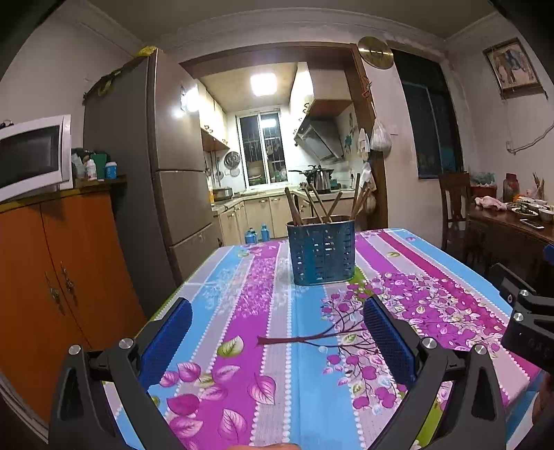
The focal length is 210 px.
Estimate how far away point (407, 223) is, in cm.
156.2
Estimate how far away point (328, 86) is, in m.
1.540
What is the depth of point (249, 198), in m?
3.238
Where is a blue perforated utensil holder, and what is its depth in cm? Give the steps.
Location: (322, 249)
Edge pixels: (290, 253), (354, 246)
Size in pixels = √((354 − 290)² + (253 − 246)²) = 64 px
Physical size ≈ 14.5 cm
Distance = focal length × physical size / size in pixels = 210 × 14.5 / 64 = 47.6 cm
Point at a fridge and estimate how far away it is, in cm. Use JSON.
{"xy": [139, 122], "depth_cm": 75.5}
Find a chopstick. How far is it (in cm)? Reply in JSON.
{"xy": [297, 219], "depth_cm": 43.7}
